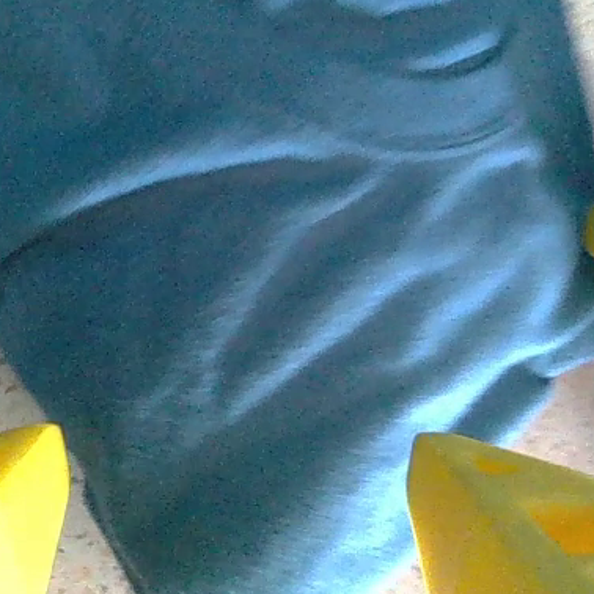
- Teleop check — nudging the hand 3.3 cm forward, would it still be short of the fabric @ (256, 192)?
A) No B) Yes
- B
